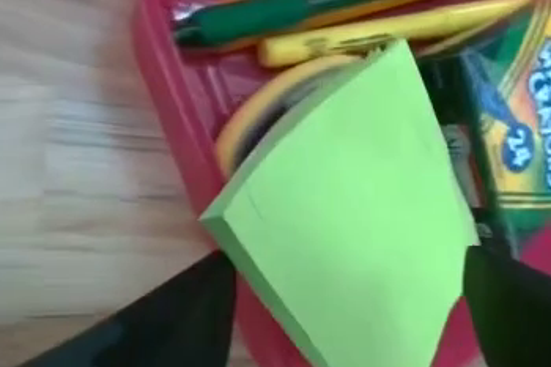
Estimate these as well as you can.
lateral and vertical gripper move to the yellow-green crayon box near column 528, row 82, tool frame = right: 64 mm, up: 29 mm
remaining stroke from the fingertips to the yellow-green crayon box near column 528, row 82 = 72 mm
